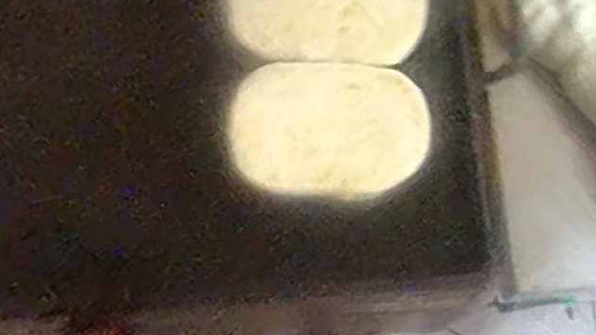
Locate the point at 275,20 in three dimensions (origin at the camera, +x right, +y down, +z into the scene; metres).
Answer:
(-0.017, -0.122, 0.590)

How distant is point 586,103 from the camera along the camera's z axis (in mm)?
634

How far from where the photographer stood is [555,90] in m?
0.646

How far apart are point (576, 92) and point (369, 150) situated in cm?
22.5

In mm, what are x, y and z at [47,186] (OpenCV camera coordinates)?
(-322, 28, 915)

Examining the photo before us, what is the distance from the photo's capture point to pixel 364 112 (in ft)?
1.880

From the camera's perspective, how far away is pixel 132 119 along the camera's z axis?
0.903 metres

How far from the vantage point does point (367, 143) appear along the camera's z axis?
56.1cm

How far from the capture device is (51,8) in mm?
841

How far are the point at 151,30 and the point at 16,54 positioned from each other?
159mm

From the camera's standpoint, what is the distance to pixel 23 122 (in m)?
0.882

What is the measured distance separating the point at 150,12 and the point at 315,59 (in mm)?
344

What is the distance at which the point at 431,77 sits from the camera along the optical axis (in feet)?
2.200

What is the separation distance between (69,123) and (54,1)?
0.150 m

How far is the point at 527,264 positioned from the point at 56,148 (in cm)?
60.4

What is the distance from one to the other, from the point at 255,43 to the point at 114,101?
35.8cm

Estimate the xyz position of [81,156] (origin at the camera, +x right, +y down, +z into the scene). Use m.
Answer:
(-0.278, -0.012, 0.914)

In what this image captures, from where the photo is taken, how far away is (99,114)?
2.952 feet
